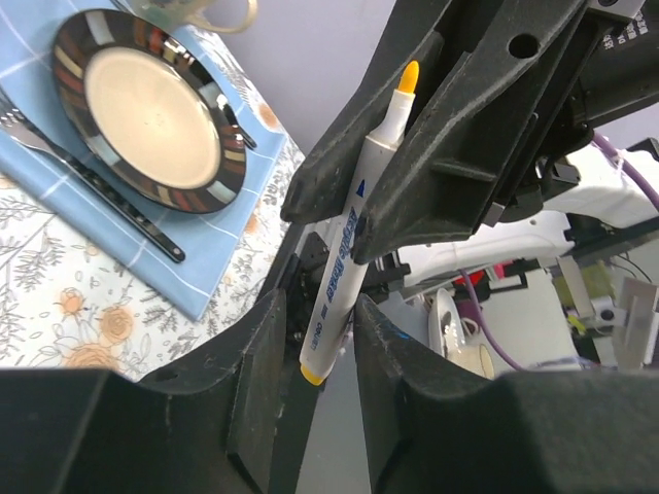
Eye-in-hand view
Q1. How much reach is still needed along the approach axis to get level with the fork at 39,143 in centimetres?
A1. Close to 18.6 centimeters.

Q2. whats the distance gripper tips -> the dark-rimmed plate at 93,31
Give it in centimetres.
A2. About 38.4 centimeters.

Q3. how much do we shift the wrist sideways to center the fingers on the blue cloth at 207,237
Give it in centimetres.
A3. 12.2 centimeters to the left, approximately.

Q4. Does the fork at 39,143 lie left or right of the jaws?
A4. Easy: left.

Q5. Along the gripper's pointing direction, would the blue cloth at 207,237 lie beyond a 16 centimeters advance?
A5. yes

